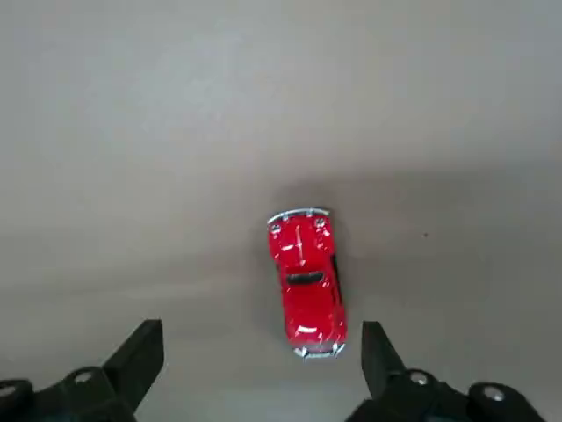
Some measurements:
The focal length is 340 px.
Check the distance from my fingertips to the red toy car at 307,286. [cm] Around 8.1 centimetres, I'd say.
